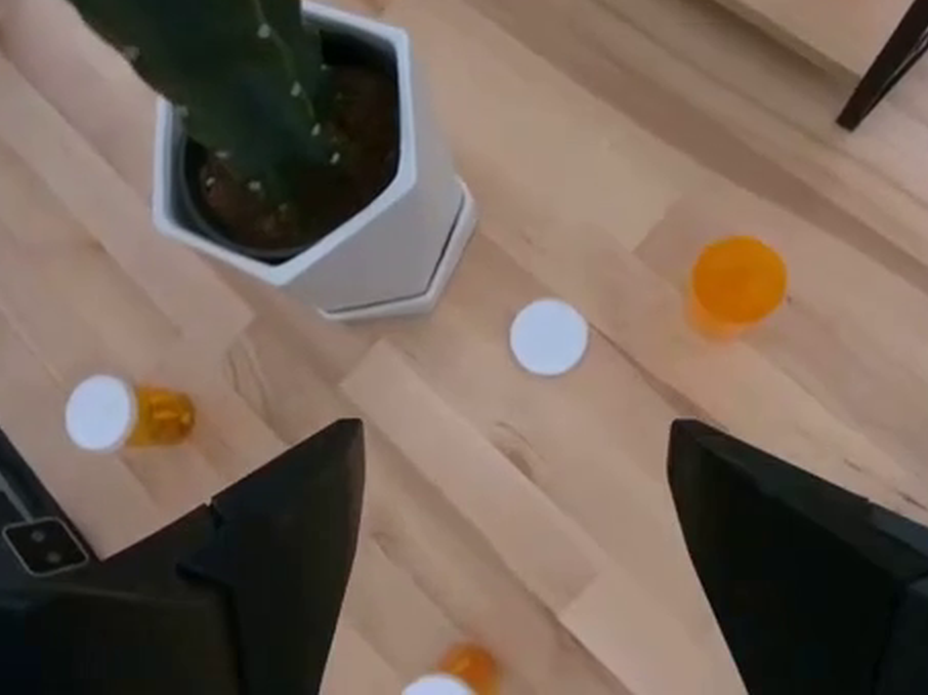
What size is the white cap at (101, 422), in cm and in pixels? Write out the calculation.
Physical size ≈ 4.4 cm
Edge pixels: (101, 376), (101, 452)
Size in the image = 452 - 376 = 76 px
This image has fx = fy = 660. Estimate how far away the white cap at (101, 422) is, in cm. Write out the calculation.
Distance = focal length × physical size / size in the image = 660 × 4.4 / 76 = 38.2 cm
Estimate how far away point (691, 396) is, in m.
0.372
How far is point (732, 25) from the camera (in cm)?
40.0
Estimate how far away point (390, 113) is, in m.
0.301
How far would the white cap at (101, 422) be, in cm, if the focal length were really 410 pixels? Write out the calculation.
Distance = focal length × physical size / size in the image = 410 × 4.4 / 76 = 23.7 cm
